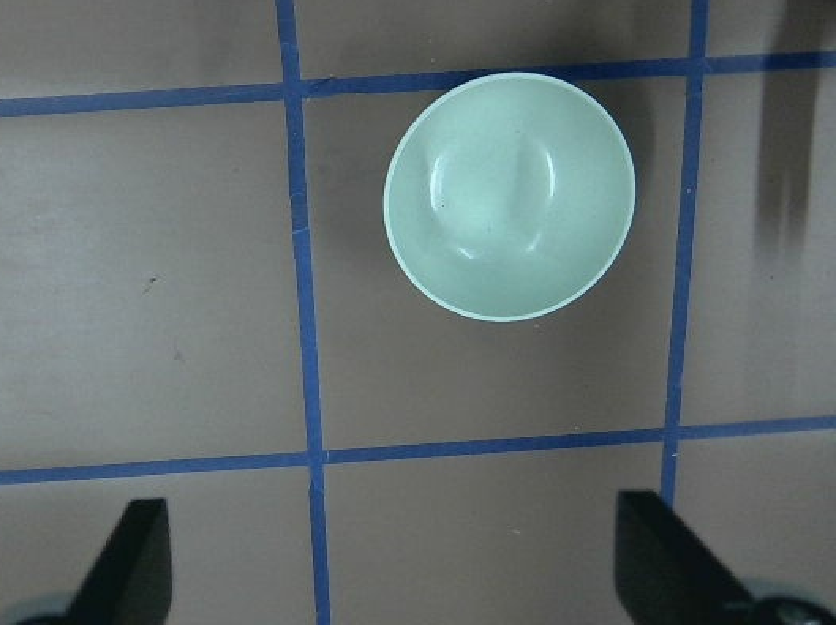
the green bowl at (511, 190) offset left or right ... right: 9.4 cm
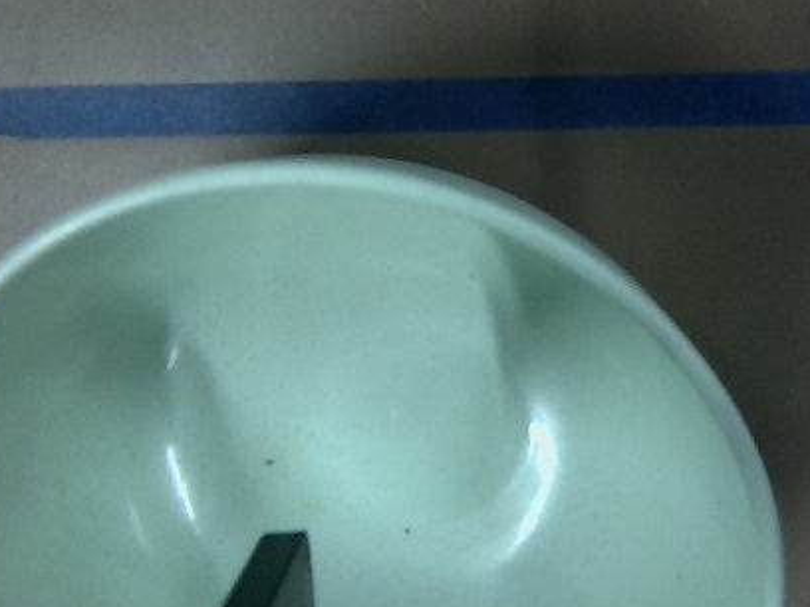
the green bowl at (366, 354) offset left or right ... left: 4.2 cm
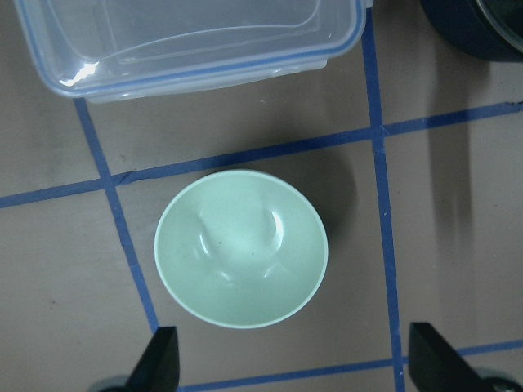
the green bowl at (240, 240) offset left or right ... left: 3.3 cm
